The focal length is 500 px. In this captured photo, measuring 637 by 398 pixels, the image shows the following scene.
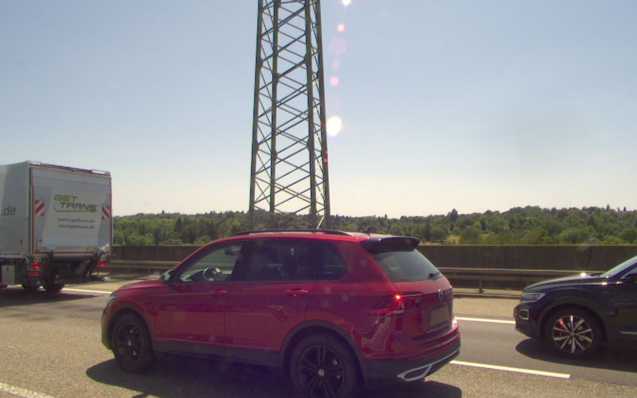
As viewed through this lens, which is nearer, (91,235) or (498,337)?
(498,337)

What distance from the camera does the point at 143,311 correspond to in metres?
5.71

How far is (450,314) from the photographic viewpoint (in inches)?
191

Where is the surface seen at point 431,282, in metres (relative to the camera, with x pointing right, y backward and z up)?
(1.04, -4.61, -0.74)

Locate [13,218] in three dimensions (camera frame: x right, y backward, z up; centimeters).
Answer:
(-844, -1376, -53)

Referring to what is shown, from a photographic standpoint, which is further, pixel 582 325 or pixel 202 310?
pixel 582 325

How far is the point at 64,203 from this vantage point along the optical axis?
1412cm

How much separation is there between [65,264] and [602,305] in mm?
14388

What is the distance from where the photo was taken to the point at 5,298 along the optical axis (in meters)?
13.8

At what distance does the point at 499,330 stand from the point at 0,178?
13.7 meters

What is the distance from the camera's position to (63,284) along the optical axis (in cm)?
1636

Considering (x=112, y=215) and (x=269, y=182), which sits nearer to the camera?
(x=112, y=215)

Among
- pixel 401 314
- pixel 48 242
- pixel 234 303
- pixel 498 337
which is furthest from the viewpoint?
pixel 48 242

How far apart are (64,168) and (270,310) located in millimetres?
11910

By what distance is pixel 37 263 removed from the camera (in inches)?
531

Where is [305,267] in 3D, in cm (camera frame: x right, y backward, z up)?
(-13, -488, -65)

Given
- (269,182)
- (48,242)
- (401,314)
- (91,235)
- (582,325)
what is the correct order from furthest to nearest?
(269,182) → (91,235) → (48,242) → (582,325) → (401,314)

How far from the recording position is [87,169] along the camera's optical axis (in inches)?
591

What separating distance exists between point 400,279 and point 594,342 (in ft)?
12.0

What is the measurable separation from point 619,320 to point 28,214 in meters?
13.5

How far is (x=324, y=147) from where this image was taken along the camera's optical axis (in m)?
51.6

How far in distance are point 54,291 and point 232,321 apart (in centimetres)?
1340

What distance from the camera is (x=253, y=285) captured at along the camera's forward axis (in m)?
4.93
